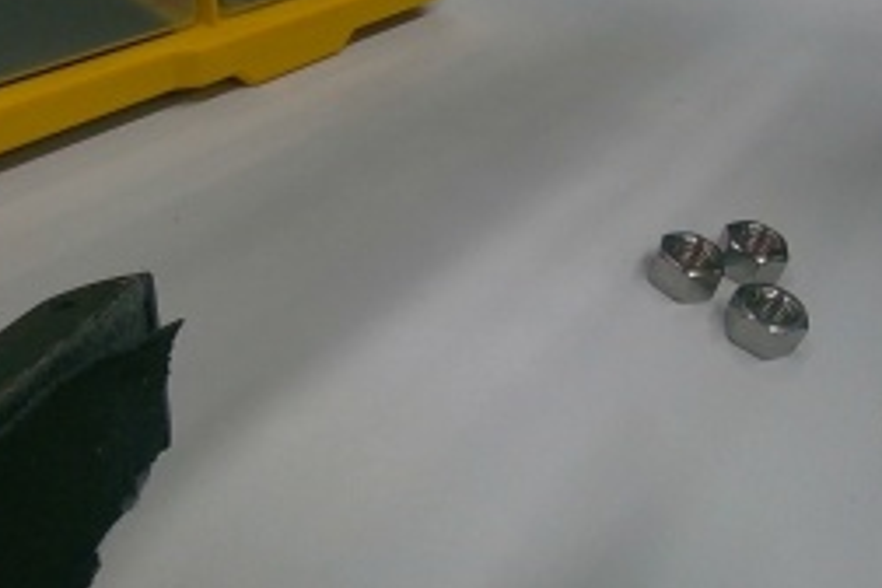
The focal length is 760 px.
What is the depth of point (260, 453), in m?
0.18
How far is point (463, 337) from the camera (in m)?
0.22
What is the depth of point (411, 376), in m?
0.20
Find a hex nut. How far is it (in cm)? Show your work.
Location: (757, 250)
Edges: (726, 252), (789, 252)
Size in pixels = 789 − 726 = 63 px
Physical size ≈ 2.1 cm
Depth = focal length × physical size ÷ size in pixels = 760 × 2.1 ÷ 63 = 25.3 cm
